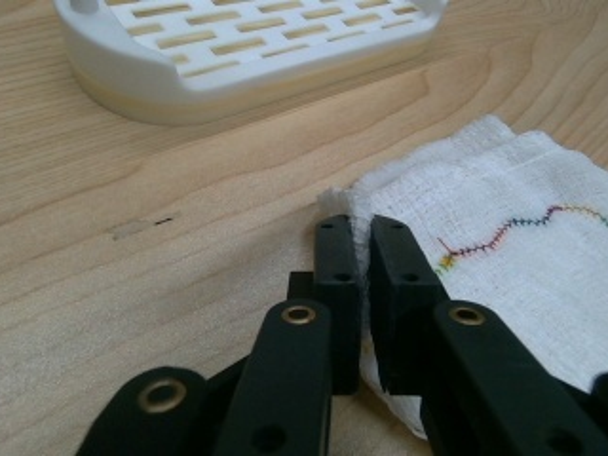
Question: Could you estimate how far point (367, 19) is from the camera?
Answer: 18.2 cm.

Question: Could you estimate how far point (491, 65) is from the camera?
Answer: 20.7 cm.

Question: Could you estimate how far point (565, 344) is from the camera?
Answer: 9.8 cm.

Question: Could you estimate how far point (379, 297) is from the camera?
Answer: 8.3 cm.

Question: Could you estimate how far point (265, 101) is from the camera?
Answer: 15.3 cm.

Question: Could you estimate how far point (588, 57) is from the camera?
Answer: 23.7 cm.

